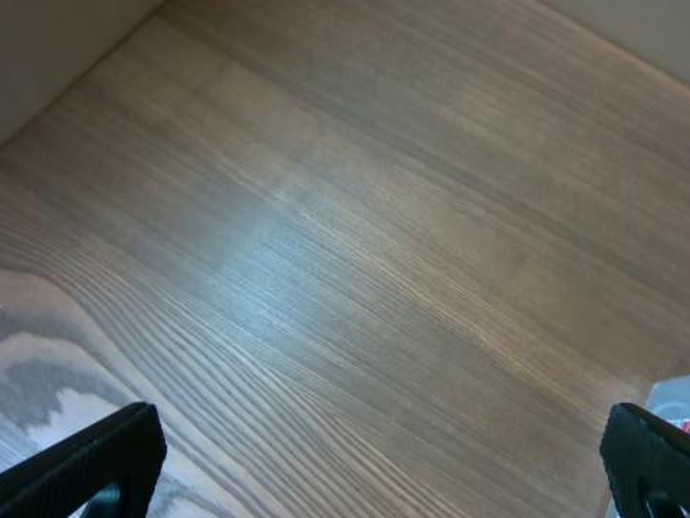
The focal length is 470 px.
Question: please estimate depth for the surface at x=549, y=294
Reply in plain English.
Answer: Roughly 41.4 cm.

Question: Nearer to camera: the surface at x=114, y=459, or the surface at x=32, y=377? Reply in plain English.
Answer: Going with the surface at x=114, y=459.

Question: Say the depth of the surface at x=144, y=49. Reply in plain English.
Answer: Roughly 50.6 cm.

